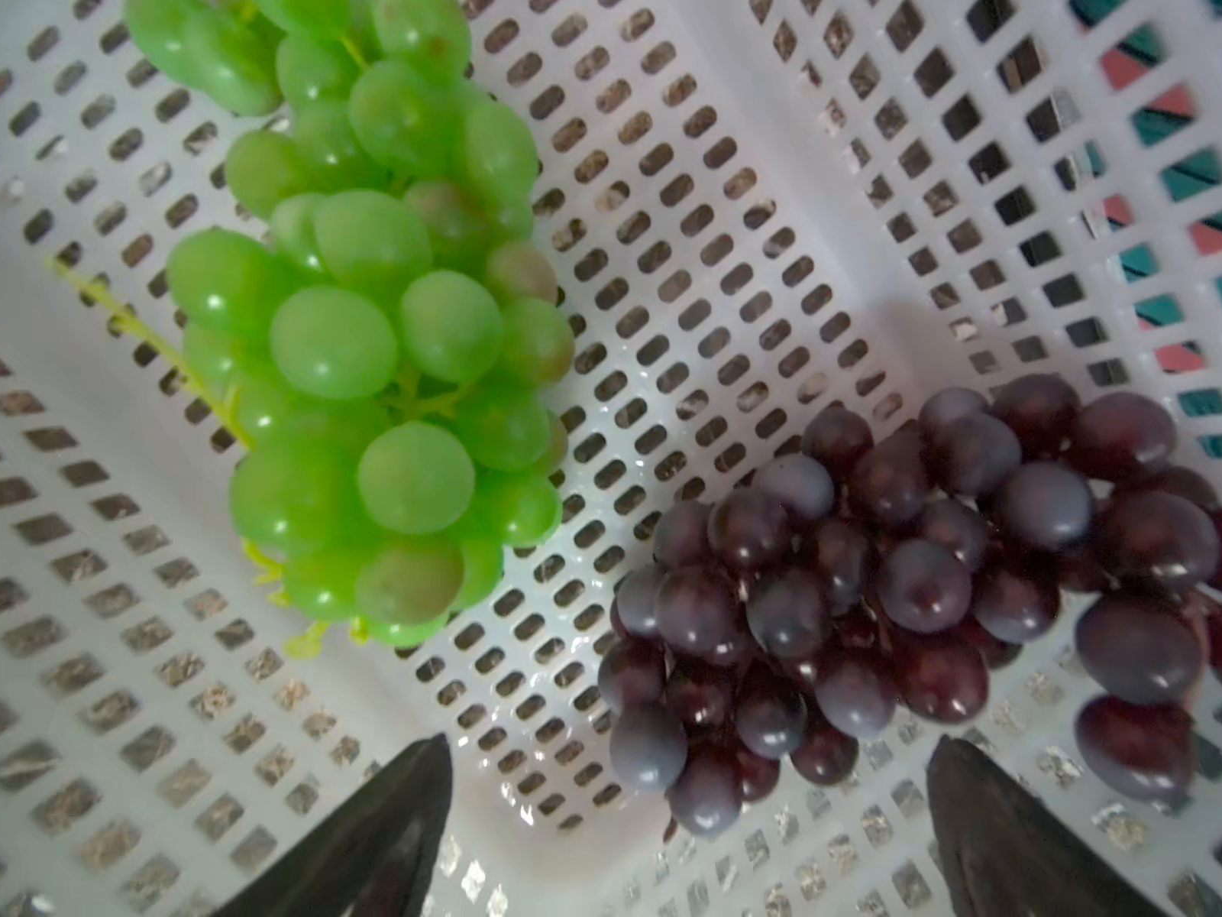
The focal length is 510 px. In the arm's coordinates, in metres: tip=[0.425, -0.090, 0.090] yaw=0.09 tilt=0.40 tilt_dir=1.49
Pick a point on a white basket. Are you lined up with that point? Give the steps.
White basket: at (755, 307)
Going straight down, the gripper lands at: (679, 686)
Offset right in the image ~ 0.024 m
Offset up in the image ~ 0.093 m
Image right, in the arm's axes = (cos(yaw), sin(yaw)) = (cos(0.09), sin(0.09)) = (0.996, 0.090)
Image up, in the arm's axes = (-sin(yaw), cos(yaw)) = (-0.090, 0.996)
Move = offset right * image right + offset up * image up = 0.024 * (0.996, 0.090) + 0.093 * (-0.090, 0.996) = (0.016, 0.095) m
Target = tip + move = (0.425, -0.090) + (0.016, 0.095) = (0.441, 0.005) m
Distance to move = sqrt(0.016**2 + 0.095**2) = 0.096 m
Lined up (within 0.02 m)? 0.096 >= 0.02, so no
